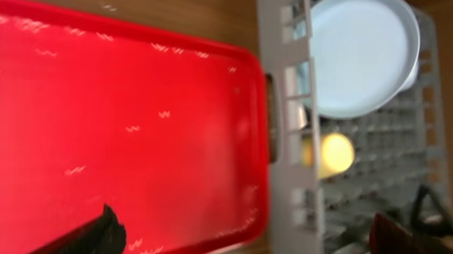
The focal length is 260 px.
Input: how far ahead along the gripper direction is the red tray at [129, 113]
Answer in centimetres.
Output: About 22.2 centimetres.
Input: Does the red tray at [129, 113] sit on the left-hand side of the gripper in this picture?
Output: yes
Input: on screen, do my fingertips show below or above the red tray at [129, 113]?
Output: Below.
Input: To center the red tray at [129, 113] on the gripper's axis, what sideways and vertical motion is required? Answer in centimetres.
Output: Left by 14.4 centimetres / down by 4.3 centimetres.
